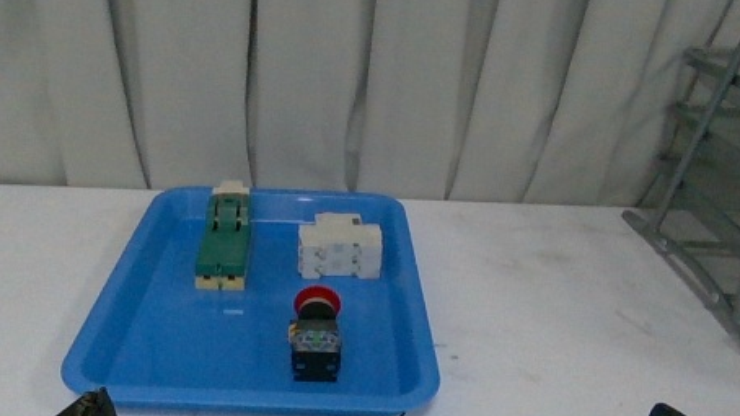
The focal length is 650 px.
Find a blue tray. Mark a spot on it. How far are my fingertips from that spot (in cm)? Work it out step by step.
Where the fingertips would meet: at (366, 398), depth ≈ 10.2 cm
Blue tray: at (170, 345), depth ≈ 52.9 cm
Ahead = object depth - fingertip depth = 52.9 - 10.2 = 42.7 cm
Right of the fingertips ≈ -12.2 cm
Down from the fingertips ≈ 4.7 cm
Straight-line distance = √(ahead² + right² + down²) = √(42.7² + (-12.2)² + 4.7²) = 44.7 cm
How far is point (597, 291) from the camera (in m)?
0.628
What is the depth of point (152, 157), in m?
0.732
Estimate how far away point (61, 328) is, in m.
0.542
